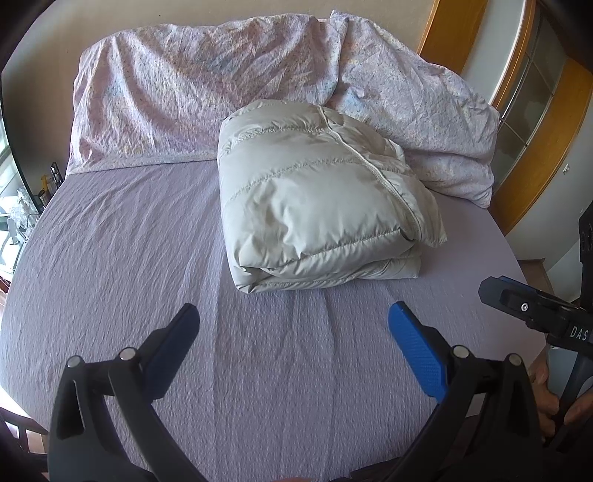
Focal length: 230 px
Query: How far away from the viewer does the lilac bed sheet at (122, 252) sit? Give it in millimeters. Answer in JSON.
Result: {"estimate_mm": 246}
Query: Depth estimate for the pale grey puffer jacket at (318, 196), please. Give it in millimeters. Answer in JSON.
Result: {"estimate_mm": 222}
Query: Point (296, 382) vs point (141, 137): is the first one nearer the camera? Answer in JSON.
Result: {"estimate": true}
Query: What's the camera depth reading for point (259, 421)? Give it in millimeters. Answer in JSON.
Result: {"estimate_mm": 171}
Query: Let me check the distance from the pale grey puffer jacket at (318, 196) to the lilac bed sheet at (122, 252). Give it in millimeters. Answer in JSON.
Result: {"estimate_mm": 267}
